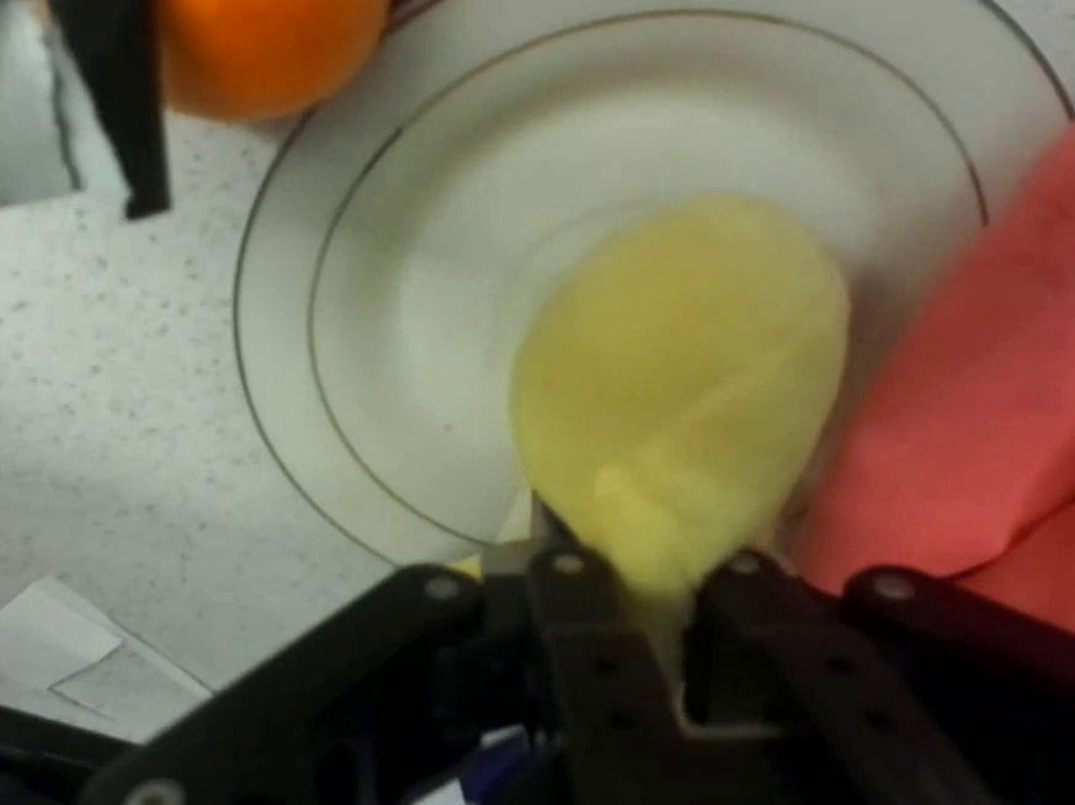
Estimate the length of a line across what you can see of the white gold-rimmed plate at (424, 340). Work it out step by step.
True span: about 14.2 cm
Opposite edges: (237, 359), (1028, 41)
Span in pixels = sqrt((1028 - 237)^2 + (359 - 41)^2) = 853 px
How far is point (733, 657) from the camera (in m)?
0.112
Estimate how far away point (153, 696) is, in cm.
28.9
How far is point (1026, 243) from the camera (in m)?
0.144
